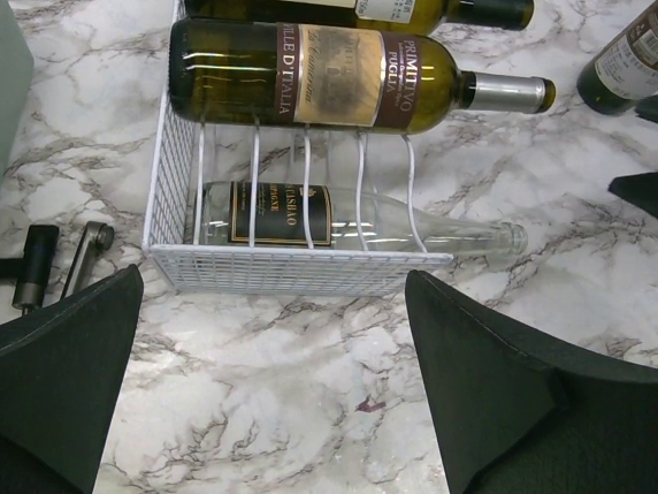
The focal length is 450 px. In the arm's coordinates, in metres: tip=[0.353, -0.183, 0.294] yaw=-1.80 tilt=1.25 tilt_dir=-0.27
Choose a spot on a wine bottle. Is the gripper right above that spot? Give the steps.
Wine bottle: pixel (268, 74)
Spot straight below the gripper: (249, 356)
Error right in the picture ~ 0.002 m
Error up in the picture ~ 0.165 m
Picture right, in the arm's axes = (cos(yaw), sin(yaw)) = (cos(-1.80), sin(-1.80)) = (-0.227, -0.974)
Picture up, in the arm's axes = (-sin(yaw), cos(yaw)) = (0.974, -0.227)
Move = error right * picture right + error up * picture up = 0.002 * (-0.227, -0.974) + 0.165 * (0.974, -0.227) = (0.160, -0.039) m
Target = tip + move = (0.353, -0.183) + (0.160, -0.039) = (0.513, -0.222) m
Distance to move = sqrt(0.160**2 + (-0.039)**2) = 0.165 m
Lined up (within 0.02 m)? 0.165 >= 0.02, so no
